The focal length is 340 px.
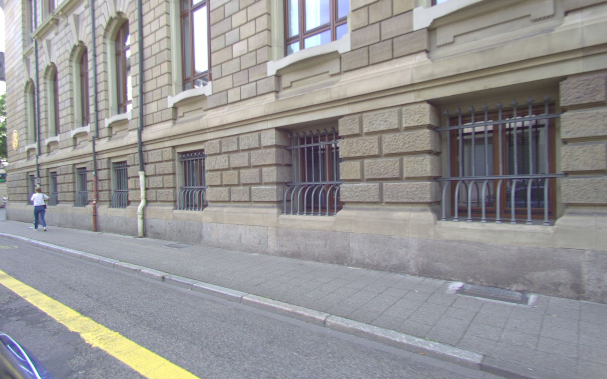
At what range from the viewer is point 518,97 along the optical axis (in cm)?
470

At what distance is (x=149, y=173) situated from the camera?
10579 millimetres

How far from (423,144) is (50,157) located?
1793 cm

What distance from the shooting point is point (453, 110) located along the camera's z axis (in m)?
5.46

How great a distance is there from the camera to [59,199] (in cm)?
1567

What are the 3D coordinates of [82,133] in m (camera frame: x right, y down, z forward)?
(-9.12, -2.23, 14.10)

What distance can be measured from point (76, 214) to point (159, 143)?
7.00 m

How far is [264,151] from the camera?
744cm

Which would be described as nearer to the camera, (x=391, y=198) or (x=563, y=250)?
(x=563, y=250)

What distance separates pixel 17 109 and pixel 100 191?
12.7 meters

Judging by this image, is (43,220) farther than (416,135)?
Yes

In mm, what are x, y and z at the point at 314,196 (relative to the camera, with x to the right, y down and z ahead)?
(257, 167, 8150)

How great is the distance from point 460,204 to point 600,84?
7.87 ft

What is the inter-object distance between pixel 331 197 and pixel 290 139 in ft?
5.08

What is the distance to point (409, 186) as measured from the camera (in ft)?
17.9

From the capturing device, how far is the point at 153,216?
34.0 feet

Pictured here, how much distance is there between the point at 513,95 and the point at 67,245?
11.8m

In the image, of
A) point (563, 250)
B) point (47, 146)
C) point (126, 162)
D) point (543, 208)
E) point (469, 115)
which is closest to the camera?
point (563, 250)

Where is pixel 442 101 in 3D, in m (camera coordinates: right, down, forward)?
(2.24, -1.38, 5.53)

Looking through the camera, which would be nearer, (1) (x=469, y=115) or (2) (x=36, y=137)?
(1) (x=469, y=115)

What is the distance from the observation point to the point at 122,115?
13.0 m

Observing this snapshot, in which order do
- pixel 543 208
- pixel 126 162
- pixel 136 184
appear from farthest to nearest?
pixel 126 162
pixel 136 184
pixel 543 208

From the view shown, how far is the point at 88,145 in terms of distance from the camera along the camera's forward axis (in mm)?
13717
